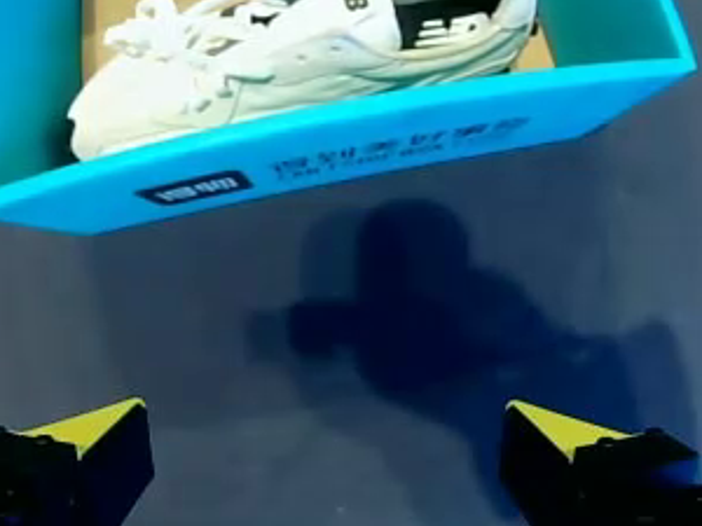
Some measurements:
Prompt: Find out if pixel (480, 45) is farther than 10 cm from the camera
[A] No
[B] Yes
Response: [B] Yes

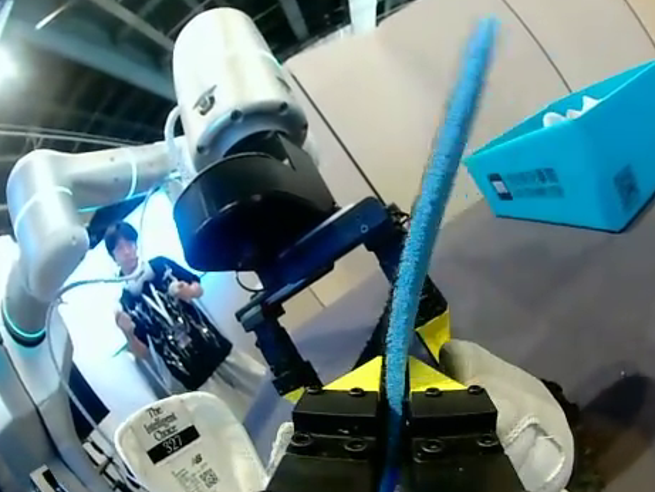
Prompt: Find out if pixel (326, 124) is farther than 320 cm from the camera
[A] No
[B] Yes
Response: [A] No

